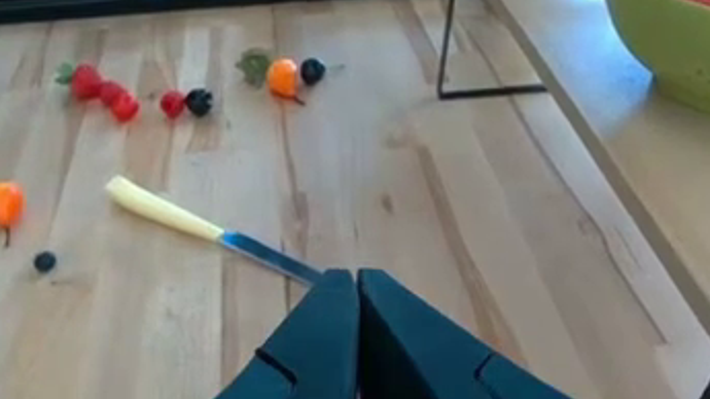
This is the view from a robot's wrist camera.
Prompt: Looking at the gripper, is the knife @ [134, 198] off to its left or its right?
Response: Left

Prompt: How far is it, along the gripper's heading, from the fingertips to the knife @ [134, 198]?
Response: About 384mm

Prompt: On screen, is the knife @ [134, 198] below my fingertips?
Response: No

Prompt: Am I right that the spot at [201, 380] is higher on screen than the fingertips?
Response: No

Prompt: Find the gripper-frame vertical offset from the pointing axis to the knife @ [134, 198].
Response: Down by 129mm

